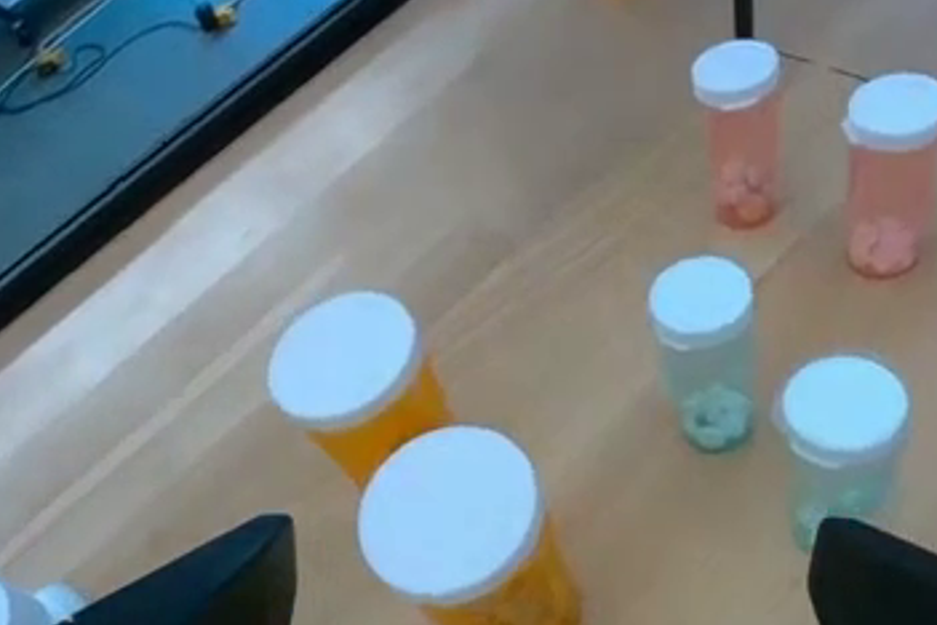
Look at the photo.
Which vertical direction, in this photo, should the gripper move to put distance between itself and the small pink bottle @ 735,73? Answer in JSON. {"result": "down"}
In which horizontal direction in the image should the gripper be moved to increase its clearance from the small pink bottle? Answer in JSON. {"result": "left"}
To bring the white cap @ 449,508 to the small pink bottle, is the motion to the right or to the left in the image? Answer in JSON. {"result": "right"}
If the small pink bottle were slid to the white cap @ 449,508, which way would it move in the image, down or up? Answer in JSON. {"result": "down"}
Would advancing the gripper 300 millimeters along its pointing direction carry the fingertips beyond the point level with the small pink bottle? Answer in JSON. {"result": true}
